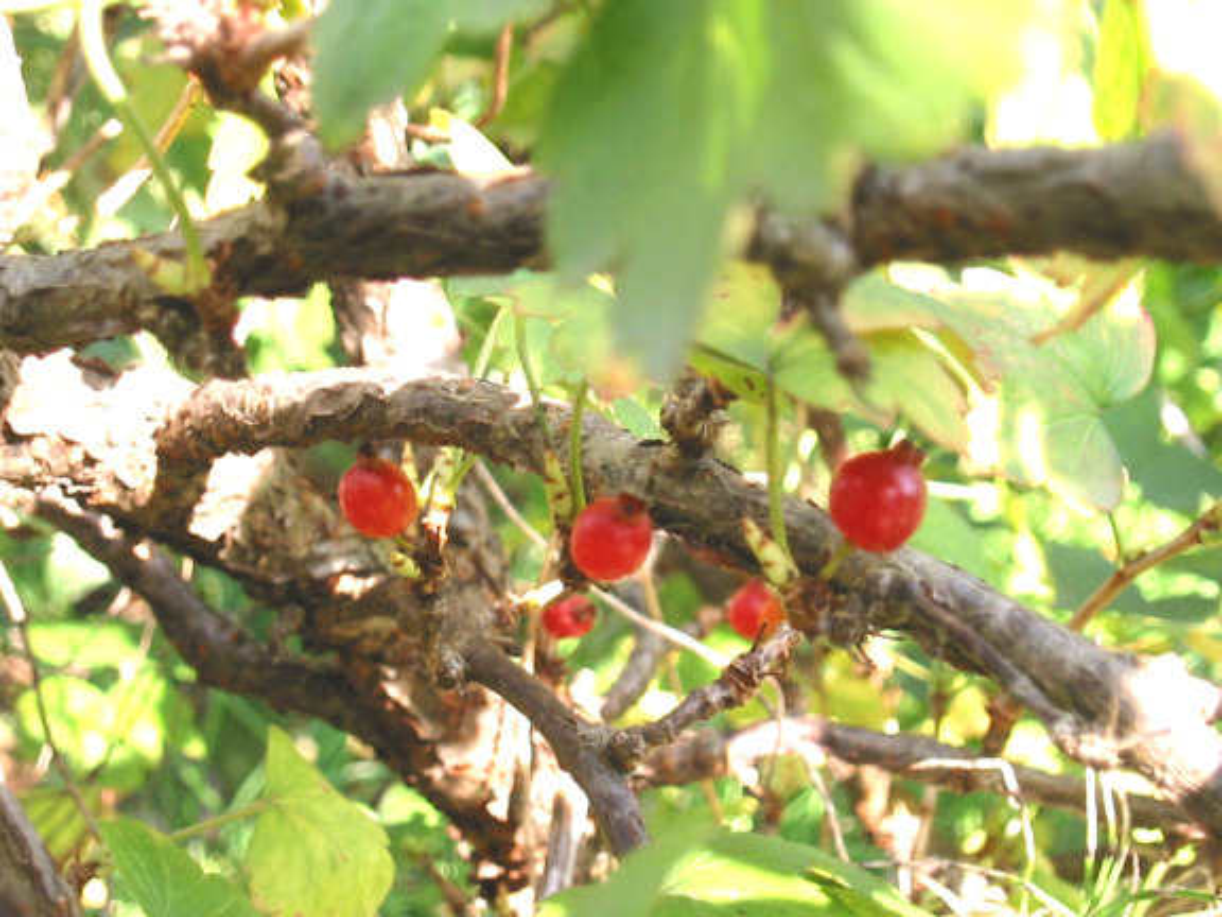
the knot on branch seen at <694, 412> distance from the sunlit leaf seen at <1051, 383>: 5.5 cm
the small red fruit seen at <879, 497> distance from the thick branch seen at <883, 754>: 10.0 cm
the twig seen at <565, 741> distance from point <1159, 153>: 10.5 cm
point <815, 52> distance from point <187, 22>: 4.6 cm
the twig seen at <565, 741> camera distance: 20.9 cm
